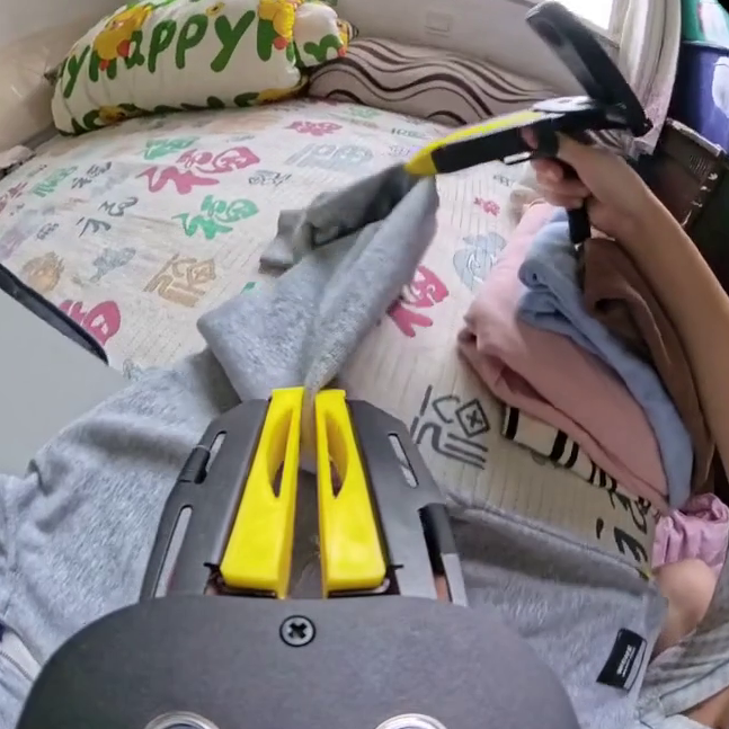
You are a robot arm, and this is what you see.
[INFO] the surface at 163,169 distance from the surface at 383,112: 687 mm
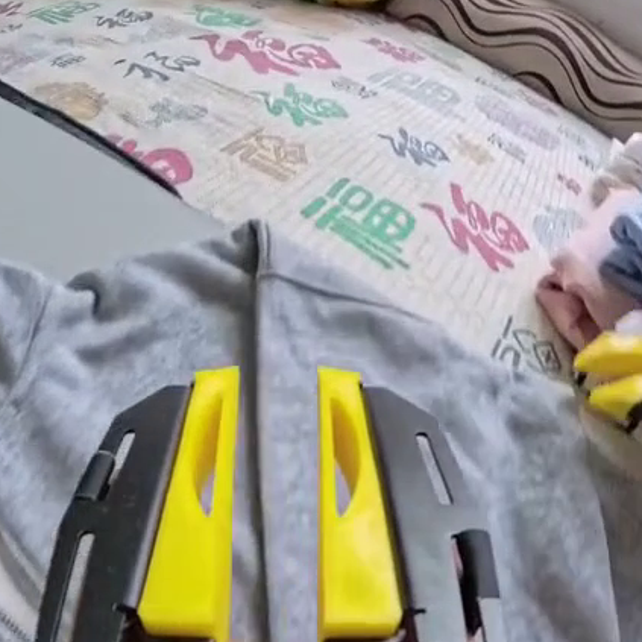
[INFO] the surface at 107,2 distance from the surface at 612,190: 1052 mm
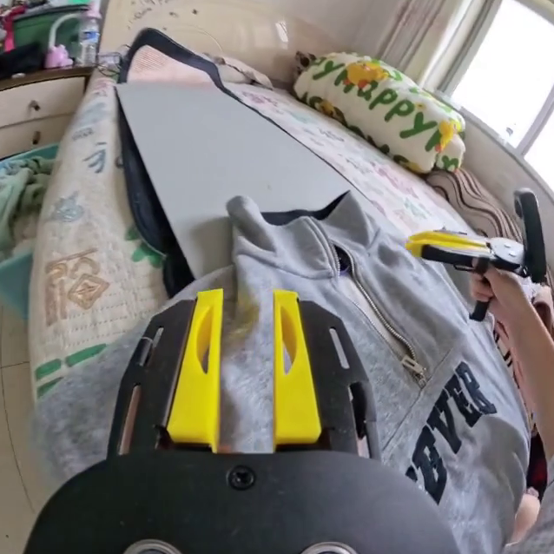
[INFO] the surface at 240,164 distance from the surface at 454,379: 493 mm
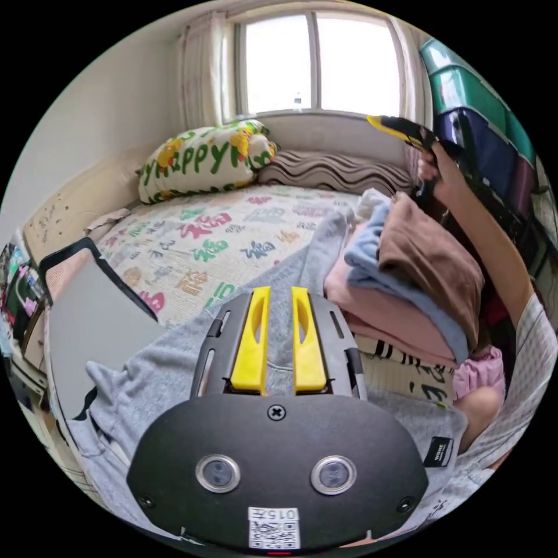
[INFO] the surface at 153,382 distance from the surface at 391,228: 488 mm
